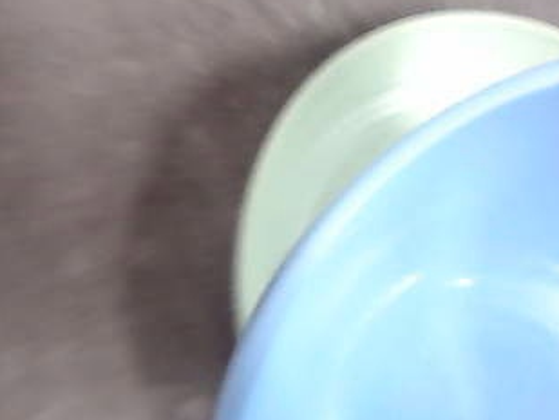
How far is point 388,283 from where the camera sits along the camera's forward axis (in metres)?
0.154

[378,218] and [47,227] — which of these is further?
[47,227]

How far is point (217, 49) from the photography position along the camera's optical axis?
0.291 metres

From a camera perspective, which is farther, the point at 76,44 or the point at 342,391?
the point at 76,44

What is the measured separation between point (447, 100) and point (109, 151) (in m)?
0.128

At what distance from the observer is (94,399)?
239mm

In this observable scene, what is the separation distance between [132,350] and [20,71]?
9.6 centimetres

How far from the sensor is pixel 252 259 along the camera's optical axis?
0.804ft

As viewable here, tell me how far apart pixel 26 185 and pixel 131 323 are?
5.4 centimetres

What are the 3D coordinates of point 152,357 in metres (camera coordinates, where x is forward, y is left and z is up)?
(0.250, 0.039, -0.046)

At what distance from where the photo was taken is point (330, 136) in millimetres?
284

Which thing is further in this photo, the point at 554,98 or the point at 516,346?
the point at 516,346

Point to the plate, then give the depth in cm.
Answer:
(346, 129), 29.1 cm

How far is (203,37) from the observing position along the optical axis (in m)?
0.290

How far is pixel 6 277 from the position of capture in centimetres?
24.0

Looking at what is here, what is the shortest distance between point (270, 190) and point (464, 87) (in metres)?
0.100

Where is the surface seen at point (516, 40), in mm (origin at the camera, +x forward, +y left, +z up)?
(314, -86, 61)

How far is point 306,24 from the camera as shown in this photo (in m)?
0.309

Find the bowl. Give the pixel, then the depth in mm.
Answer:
(525, 391), 165 mm
